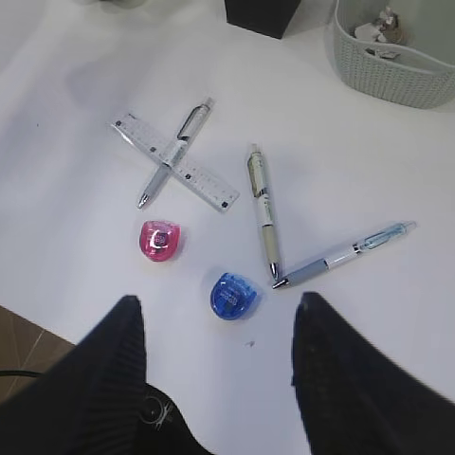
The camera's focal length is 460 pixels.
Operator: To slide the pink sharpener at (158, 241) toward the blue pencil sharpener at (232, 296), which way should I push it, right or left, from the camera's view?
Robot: right
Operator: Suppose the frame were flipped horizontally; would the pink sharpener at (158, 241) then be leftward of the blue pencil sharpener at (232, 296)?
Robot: no
